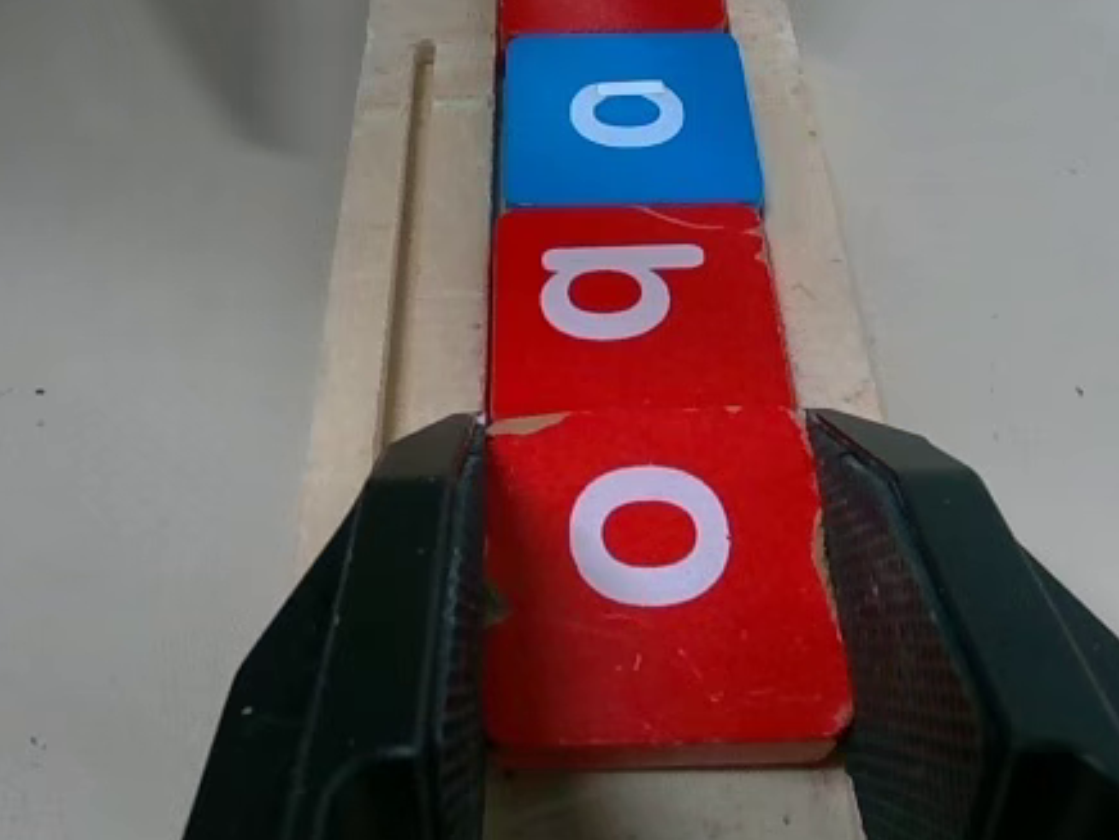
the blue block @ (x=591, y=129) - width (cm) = 3.0
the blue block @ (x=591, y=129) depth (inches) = 4.8
